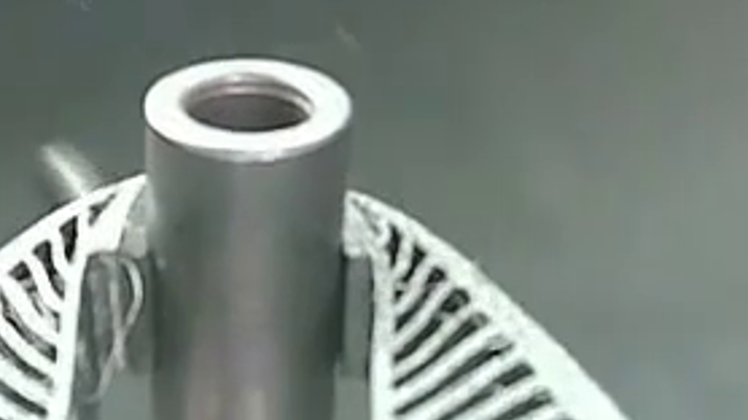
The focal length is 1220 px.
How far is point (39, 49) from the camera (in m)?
0.448
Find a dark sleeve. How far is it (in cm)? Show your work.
Pixel: (243, 267)
Endpoints: (149, 263), (345, 263)
Size in pixels = 345 - 149 = 196 px
True size ≈ 1.9 cm
Depth = focal length × true size / size in pixels = 1220 × 1.9 / 196 = 11.8 cm
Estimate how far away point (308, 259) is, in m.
0.117
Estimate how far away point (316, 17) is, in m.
0.428
